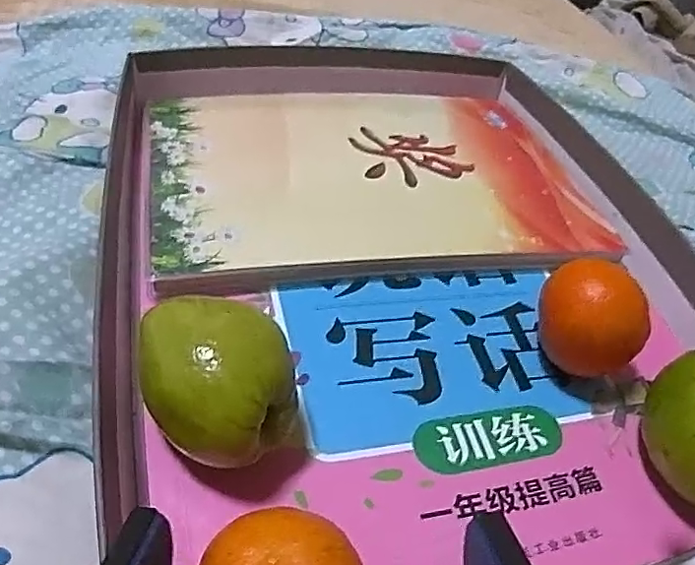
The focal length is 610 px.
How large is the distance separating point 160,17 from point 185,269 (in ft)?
0.830

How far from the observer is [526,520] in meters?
0.159

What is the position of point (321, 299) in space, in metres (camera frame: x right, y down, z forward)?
(-0.009, 0.006, 0.213)

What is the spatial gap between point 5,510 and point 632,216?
27.5 cm

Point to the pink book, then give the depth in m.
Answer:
(396, 530), 0.153 m

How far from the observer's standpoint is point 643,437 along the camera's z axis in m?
0.178

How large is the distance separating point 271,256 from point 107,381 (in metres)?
0.083

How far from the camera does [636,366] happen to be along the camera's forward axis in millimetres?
212

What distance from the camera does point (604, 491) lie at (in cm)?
16.9

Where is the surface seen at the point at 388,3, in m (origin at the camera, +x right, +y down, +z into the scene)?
(0.039, -0.258, 0.517)

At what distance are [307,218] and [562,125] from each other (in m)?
0.166

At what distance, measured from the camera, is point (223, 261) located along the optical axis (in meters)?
0.209

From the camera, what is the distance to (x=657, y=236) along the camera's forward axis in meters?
0.249

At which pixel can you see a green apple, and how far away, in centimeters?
(219, 382), 14.2 centimeters

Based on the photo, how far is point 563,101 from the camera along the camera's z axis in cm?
39.6

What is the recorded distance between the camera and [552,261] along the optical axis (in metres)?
0.243

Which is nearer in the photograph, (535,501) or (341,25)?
(535,501)

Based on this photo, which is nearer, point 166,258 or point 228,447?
point 228,447

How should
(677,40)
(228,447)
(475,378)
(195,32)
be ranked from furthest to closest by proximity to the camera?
(677,40) > (195,32) > (475,378) > (228,447)

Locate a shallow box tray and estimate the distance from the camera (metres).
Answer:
(112, 323), 0.167 metres
